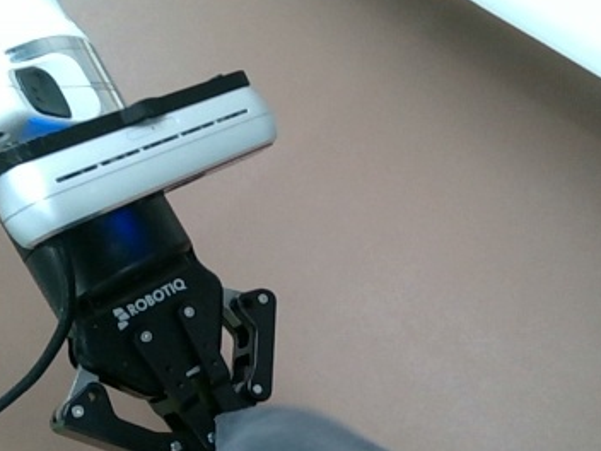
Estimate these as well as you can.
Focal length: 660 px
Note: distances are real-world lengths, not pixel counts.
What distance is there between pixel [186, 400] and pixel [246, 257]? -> 387 millimetres
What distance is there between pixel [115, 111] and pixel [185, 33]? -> 597 millimetres
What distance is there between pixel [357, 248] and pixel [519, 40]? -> 291 millimetres
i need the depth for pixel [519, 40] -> 738 millimetres
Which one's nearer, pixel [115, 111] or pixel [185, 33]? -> Pixel [115, 111]
